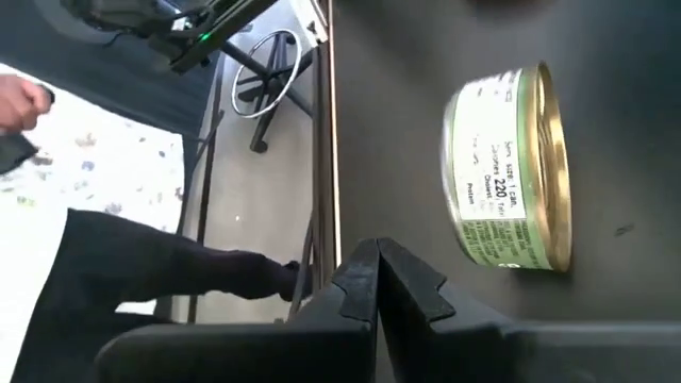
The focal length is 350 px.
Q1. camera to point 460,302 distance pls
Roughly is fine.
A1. roughly 65 mm

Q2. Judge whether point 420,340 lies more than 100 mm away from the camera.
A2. no

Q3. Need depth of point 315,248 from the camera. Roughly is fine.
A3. roughly 267 mm

